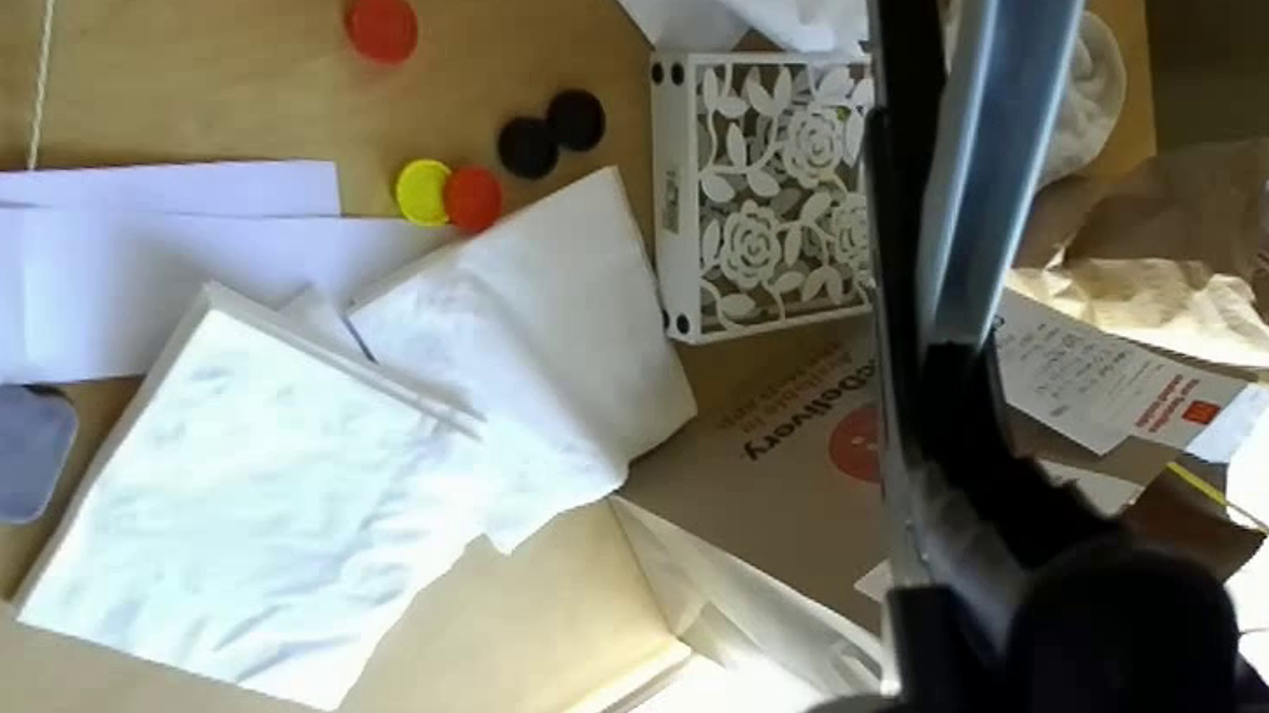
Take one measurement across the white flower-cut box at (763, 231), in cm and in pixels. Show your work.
Actual size: about 15.3 cm
Edges: (763, 55), (763, 331)
Size in the image = 331 - 55 = 276 px
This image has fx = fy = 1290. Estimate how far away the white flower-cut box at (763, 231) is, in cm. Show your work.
Depth = focal length * actual size / size in the image = 1290 * 15.3 / 276 = 71.5 cm
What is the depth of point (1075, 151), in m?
0.882
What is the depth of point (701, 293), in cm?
71.9
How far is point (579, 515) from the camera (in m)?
0.755
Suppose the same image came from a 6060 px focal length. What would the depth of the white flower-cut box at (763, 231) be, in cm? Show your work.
Depth = focal length * actual size / size in the image = 6060 * 15.3 / 276 = 335.9 cm
